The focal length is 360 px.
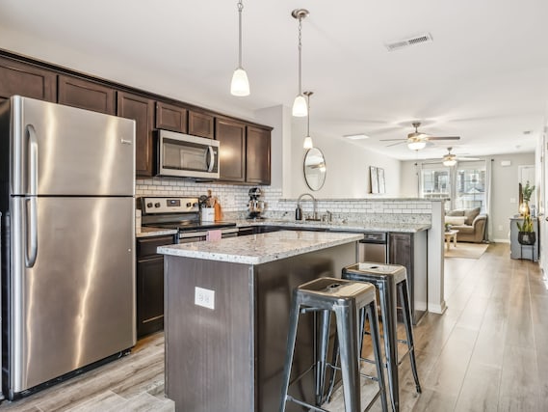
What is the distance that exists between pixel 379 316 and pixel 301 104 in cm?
222

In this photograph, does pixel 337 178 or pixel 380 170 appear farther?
pixel 380 170

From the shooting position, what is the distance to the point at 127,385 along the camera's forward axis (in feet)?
7.58

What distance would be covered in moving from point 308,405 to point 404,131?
20.2ft

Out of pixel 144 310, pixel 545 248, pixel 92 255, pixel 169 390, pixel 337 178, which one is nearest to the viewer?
pixel 169 390

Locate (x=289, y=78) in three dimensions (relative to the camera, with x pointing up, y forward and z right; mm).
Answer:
(1369, 3893, 169)

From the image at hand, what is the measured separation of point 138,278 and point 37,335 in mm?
821

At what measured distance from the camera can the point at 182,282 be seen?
6.08 feet

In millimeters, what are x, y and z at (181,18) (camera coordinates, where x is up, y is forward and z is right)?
(1356, 2651, -669)

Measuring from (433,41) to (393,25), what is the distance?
50 centimetres

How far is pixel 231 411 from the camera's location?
166cm

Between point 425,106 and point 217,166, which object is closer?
point 217,166

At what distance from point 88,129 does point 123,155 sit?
0.97 feet

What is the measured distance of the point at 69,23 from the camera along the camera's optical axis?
2.73 metres

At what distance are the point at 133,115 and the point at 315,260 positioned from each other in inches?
88.9

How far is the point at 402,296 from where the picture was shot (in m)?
2.18

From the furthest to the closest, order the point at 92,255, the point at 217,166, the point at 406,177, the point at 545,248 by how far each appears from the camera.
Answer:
the point at 406,177 → the point at 545,248 → the point at 217,166 → the point at 92,255

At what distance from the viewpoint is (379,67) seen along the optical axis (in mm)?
3565

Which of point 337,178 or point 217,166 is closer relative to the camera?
point 217,166

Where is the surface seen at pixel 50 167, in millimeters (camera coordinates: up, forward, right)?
(236, 2268, -1367)

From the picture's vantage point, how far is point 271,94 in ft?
14.7

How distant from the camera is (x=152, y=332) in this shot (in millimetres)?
3130

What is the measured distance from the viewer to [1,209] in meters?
2.25
